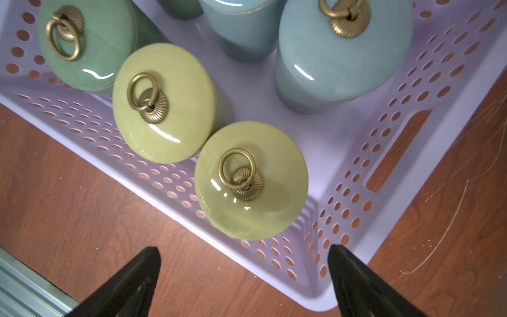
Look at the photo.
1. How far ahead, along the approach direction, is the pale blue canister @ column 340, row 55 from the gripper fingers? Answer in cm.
5.6 centimetres
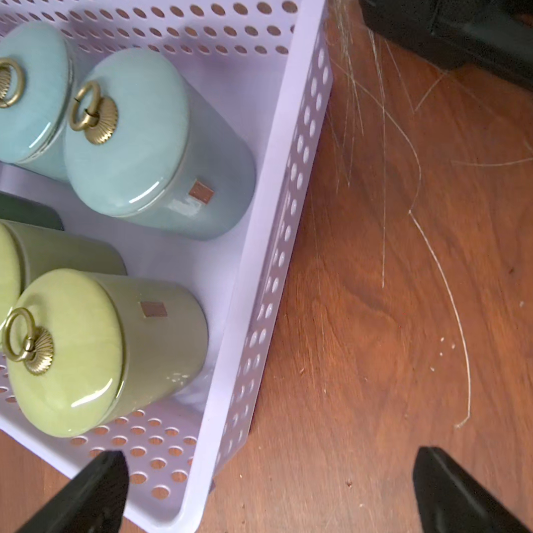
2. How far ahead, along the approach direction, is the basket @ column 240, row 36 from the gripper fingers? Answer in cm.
18.6 centimetres
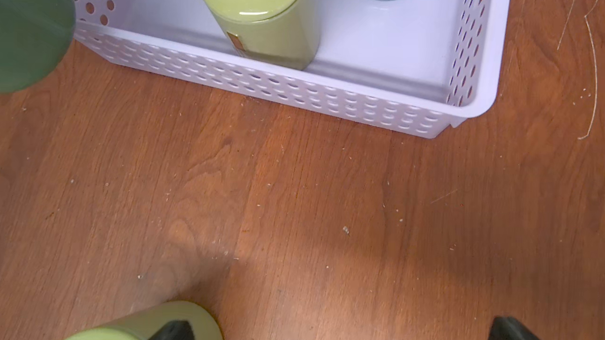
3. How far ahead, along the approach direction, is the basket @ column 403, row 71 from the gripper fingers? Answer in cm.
22.7 centimetres
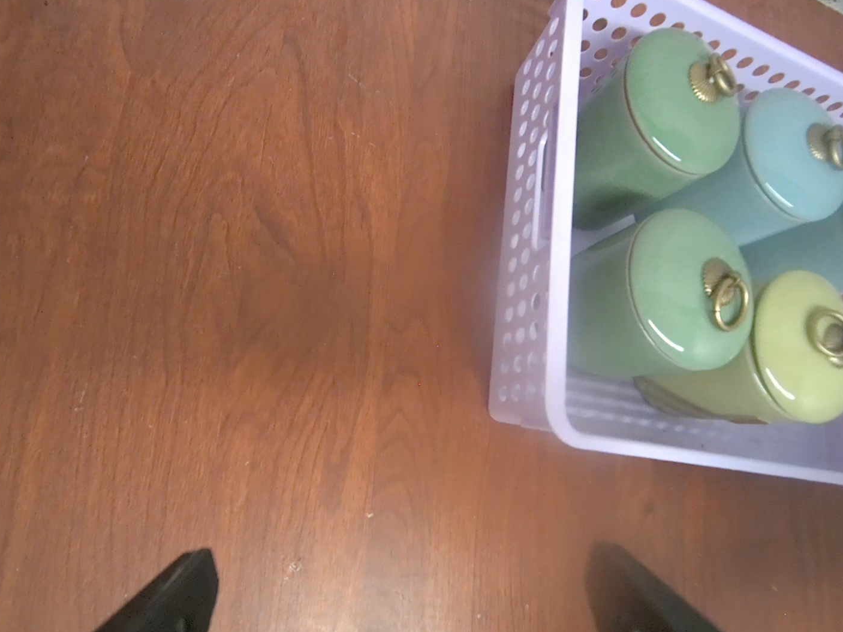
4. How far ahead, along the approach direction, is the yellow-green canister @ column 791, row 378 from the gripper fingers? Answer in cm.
11.4 centimetres
